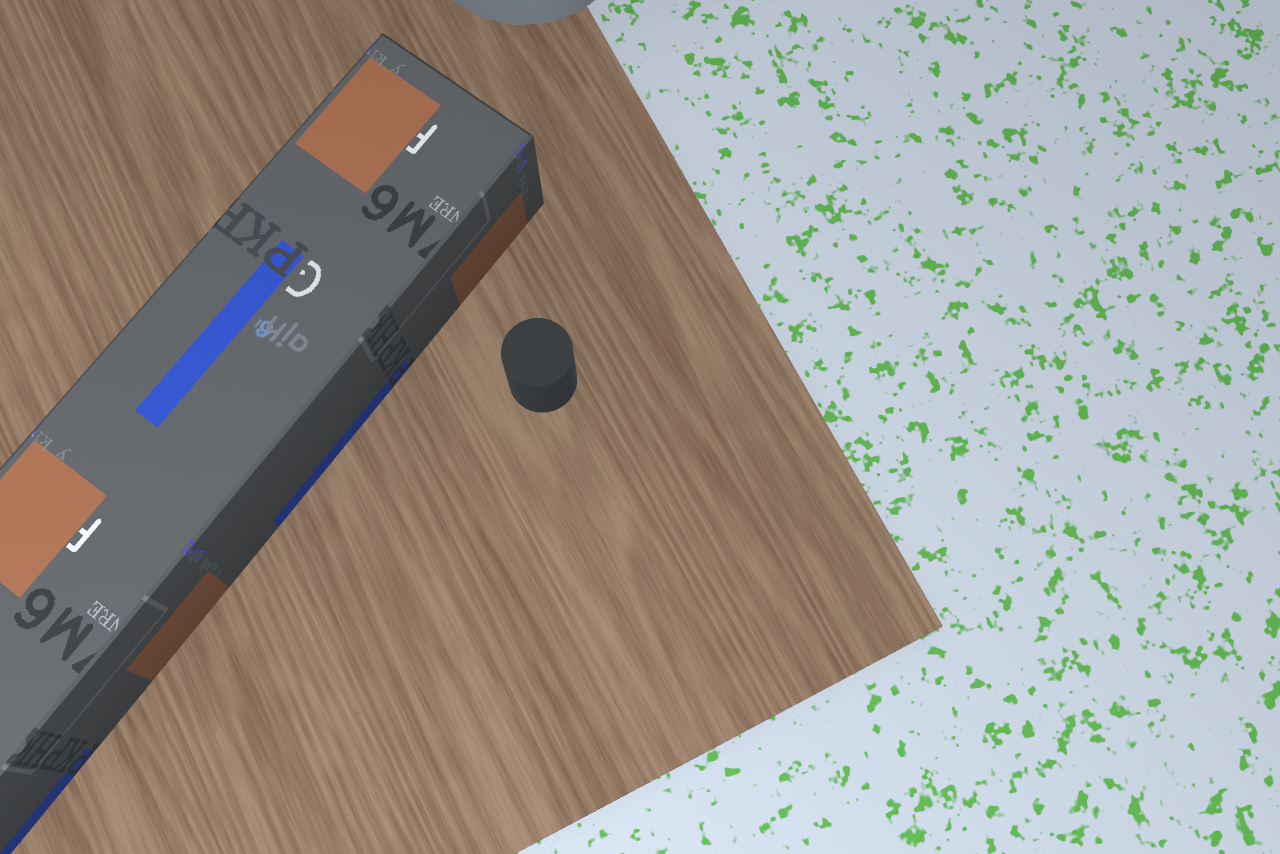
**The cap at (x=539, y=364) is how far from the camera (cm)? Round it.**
Estimated at 36 cm.

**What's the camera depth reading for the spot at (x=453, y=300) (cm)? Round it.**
I'd say 38 cm.

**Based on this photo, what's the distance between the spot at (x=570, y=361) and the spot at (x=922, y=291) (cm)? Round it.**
It's about 9 cm.

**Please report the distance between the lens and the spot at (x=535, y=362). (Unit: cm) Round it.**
The camera is 36 cm from the spot at (x=535, y=362).

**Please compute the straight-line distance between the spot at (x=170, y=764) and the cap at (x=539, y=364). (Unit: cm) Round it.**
That's roughly 12 cm.

